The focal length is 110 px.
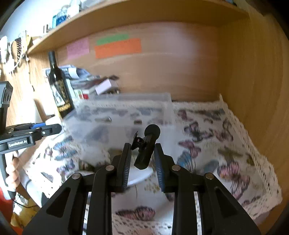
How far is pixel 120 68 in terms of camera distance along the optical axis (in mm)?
419

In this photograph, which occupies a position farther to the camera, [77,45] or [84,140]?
[77,45]

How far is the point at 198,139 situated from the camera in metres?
0.241

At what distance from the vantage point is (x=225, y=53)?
248mm

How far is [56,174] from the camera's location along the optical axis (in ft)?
0.557

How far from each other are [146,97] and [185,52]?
24.0 cm

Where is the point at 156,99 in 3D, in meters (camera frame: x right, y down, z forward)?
(0.043, -0.060, 0.321)

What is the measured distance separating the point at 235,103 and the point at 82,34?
630 millimetres

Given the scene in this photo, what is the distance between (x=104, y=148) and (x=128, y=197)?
0.126 meters

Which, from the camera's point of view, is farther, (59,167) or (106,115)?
(106,115)

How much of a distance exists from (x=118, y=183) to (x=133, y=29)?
46.3 centimetres

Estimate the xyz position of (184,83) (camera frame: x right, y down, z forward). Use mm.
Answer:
(171, -145, 405)

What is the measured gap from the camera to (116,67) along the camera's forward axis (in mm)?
420

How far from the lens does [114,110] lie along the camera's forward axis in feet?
1.292

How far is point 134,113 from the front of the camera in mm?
365

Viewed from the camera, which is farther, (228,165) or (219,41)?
(219,41)

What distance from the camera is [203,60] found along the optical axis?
335mm
